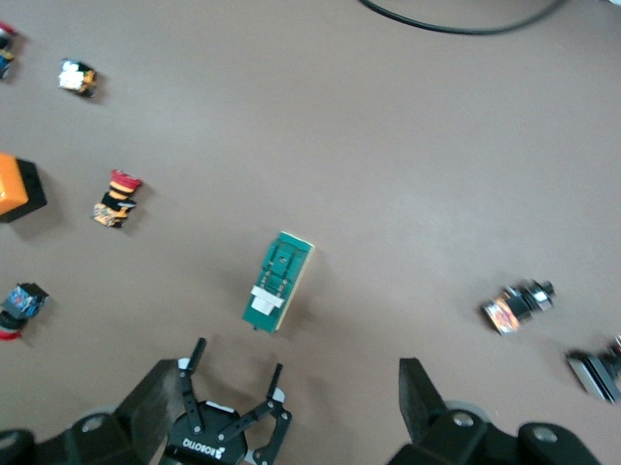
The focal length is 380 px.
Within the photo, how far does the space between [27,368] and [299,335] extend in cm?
41.4

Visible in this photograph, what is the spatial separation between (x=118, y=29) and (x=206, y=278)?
0.39 metres

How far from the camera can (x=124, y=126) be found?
1.773 ft

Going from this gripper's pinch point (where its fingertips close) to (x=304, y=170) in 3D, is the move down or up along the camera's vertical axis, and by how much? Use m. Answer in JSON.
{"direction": "up", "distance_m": 0.142}

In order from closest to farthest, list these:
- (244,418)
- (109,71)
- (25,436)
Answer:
(25,436), (244,418), (109,71)

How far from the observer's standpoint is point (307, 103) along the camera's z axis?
1.623 ft

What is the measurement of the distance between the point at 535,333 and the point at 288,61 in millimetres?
460

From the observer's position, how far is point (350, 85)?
1.597 ft

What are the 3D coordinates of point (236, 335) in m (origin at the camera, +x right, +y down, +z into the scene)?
(-0.101, 0.135, 0.495)

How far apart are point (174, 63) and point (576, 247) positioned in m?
0.58

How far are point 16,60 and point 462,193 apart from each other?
690mm

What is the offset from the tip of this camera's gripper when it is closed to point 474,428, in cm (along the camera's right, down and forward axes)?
(5.4, -0.8, -6.4)

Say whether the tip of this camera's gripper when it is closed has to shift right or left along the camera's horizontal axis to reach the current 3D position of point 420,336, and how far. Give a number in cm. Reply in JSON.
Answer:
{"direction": "right", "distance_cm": 14.2}

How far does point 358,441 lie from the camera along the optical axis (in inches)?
18.20

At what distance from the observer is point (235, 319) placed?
0.50 metres

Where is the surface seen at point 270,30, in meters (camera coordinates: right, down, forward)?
(-0.058, -0.278, 0.509)

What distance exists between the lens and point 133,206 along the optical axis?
1.725 ft

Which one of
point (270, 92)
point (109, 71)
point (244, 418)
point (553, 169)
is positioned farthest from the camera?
point (109, 71)

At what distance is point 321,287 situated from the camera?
0.48m

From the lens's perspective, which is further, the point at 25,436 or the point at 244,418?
the point at 244,418

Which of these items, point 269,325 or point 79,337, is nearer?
point 269,325

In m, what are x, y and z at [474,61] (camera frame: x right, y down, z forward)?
(0.201, -0.215, 0.463)

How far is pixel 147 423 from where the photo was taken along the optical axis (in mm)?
121

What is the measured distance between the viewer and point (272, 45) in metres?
0.51

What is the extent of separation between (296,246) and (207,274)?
137 mm

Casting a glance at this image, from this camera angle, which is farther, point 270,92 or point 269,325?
point 270,92

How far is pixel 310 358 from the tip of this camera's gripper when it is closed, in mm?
329
